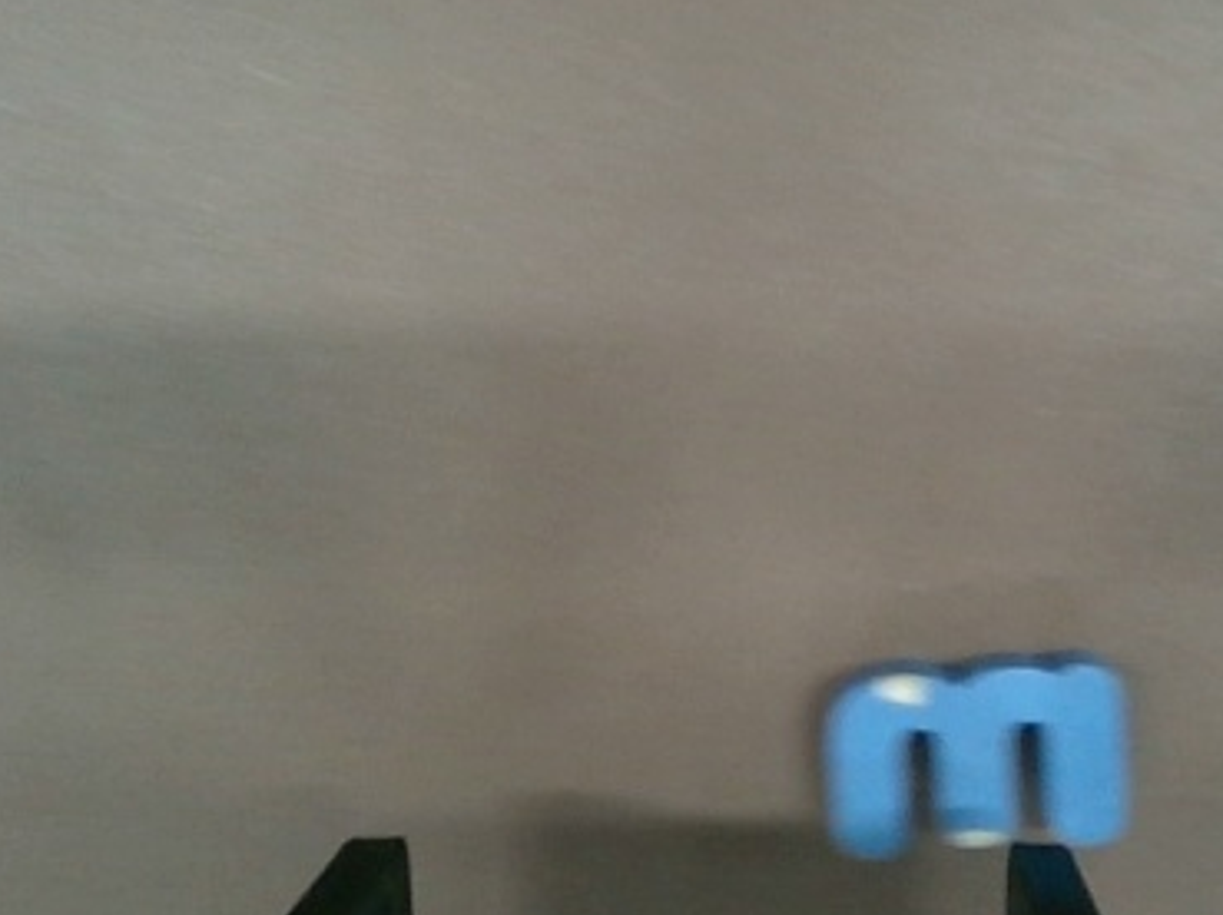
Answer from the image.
To fit around the blue letter, the fingers should spread two centimetres.
The estimated length of the blue letter is four centimetres.
Seen from the camera, the blue letter lies at a depth of sixteen centimetres.
